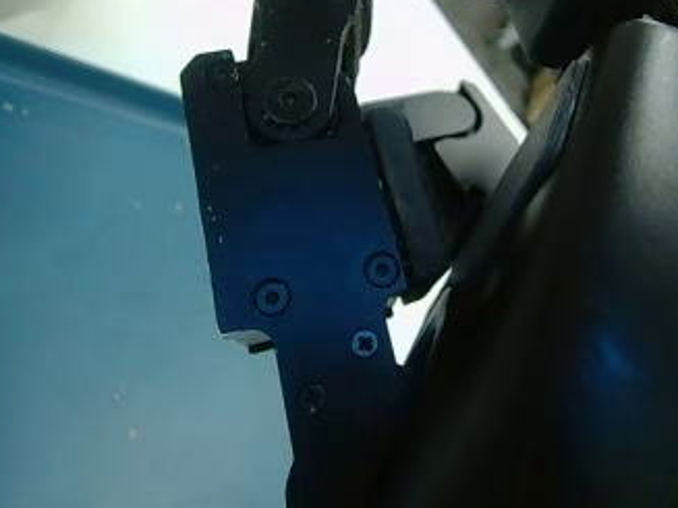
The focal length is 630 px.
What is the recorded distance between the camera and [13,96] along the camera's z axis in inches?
8.64

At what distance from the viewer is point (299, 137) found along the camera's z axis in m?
0.08

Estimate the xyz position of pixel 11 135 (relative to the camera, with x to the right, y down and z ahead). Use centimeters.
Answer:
(-10.5, -3.9, 21.4)

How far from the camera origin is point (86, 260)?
217 mm

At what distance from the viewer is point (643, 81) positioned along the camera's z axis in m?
0.06

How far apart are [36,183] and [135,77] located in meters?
0.07

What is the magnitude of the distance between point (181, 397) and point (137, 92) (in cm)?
11.6

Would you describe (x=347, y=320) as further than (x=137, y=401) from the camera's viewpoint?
No

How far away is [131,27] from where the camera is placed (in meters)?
0.28

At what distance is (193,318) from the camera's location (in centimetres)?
23.7

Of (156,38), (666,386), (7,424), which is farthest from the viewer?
(156,38)

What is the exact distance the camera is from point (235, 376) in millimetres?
240

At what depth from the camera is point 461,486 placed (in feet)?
0.19

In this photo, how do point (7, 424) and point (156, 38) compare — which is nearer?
point (7, 424)

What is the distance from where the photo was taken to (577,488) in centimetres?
5.3

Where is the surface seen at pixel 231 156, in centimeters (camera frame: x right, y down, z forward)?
(-1.3, -1.2, 8.0)

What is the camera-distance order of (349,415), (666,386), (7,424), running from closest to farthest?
(666,386), (349,415), (7,424)

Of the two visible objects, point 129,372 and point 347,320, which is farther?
point 129,372

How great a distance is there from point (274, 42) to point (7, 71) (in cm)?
17.6

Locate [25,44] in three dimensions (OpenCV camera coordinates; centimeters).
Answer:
(-10.5, -7.1, 22.0)
